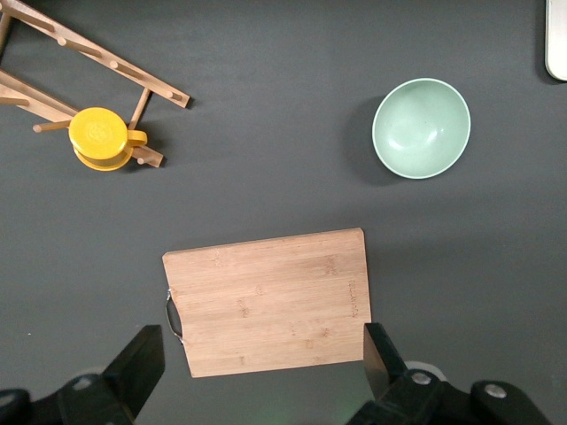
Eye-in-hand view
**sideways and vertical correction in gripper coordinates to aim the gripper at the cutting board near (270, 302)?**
Left by 1.7 cm / down by 12.0 cm.

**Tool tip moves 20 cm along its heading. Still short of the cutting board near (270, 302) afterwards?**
Yes.

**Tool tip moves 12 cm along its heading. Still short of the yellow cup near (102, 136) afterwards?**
Yes.

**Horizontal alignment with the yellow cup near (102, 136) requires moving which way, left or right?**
left

